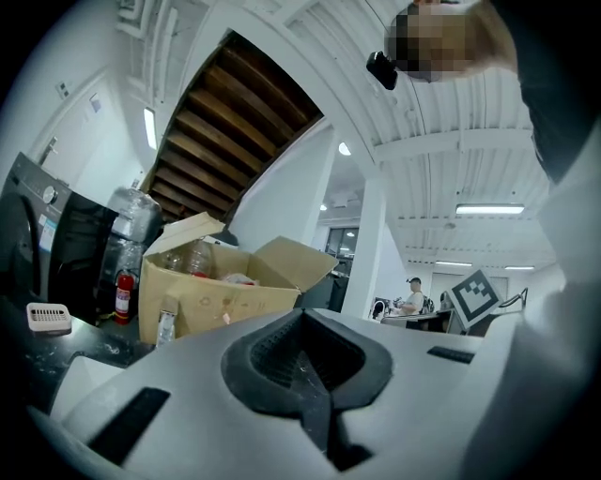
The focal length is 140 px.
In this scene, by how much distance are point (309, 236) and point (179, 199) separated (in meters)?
2.018

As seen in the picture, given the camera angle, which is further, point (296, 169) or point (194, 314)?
point (296, 169)

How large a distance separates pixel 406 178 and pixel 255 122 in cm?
216.1

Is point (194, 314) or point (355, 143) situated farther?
point (355, 143)

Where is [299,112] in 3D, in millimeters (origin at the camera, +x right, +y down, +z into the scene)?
(-22, -1307, 1171)

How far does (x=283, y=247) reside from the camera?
935 millimetres

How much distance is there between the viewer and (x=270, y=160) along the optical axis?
1.572 m

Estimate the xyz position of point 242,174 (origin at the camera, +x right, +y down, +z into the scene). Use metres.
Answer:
(-0.773, -0.848, 1.707)

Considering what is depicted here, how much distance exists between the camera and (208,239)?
108.4 centimetres

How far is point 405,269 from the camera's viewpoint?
444.8cm

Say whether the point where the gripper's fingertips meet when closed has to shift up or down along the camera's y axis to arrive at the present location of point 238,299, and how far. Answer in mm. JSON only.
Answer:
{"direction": "down", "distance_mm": 136}

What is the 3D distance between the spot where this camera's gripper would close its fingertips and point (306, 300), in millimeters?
1089

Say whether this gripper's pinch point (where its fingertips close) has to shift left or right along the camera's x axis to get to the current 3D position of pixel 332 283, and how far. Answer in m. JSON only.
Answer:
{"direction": "right", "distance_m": 0.322}

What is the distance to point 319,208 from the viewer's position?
1.063 metres

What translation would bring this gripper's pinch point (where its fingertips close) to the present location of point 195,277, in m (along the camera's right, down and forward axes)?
(-0.294, 0.054, 0.216)

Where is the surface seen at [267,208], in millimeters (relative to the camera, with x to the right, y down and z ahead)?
(-367, -326, 1488)

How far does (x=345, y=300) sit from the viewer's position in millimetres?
1410

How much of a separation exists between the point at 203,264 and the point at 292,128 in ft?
5.421

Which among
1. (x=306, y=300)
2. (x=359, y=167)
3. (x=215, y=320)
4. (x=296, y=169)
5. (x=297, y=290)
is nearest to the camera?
(x=215, y=320)

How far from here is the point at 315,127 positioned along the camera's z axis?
4.756 ft

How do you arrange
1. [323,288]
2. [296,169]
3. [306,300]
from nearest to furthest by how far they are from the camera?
[306,300], [323,288], [296,169]

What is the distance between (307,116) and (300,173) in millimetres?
685

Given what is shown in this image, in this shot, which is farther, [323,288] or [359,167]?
[359,167]

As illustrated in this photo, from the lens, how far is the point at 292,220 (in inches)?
43.00

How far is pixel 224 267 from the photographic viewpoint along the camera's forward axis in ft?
2.799

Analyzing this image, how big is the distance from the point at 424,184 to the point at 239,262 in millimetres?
2627

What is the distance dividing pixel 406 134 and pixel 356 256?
1548 mm
